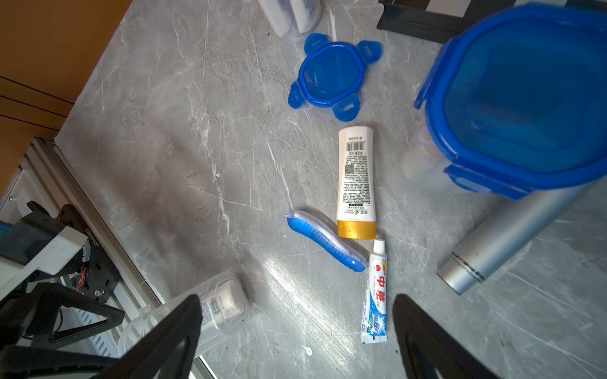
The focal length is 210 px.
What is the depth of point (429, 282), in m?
0.23
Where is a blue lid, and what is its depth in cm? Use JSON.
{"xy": [327, 84], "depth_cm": 27.5}
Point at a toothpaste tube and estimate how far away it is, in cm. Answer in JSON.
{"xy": [374, 311], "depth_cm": 22.9}
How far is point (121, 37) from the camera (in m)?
0.43
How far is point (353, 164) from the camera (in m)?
0.24
